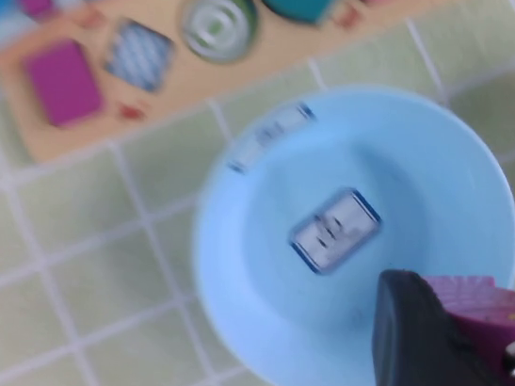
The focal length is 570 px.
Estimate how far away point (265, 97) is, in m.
0.258
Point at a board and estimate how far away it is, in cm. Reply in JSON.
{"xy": [165, 85], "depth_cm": 25.6}
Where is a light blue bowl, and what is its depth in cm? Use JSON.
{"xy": [240, 274], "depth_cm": 24.7}
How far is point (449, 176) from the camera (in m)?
0.232
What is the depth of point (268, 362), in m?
0.218
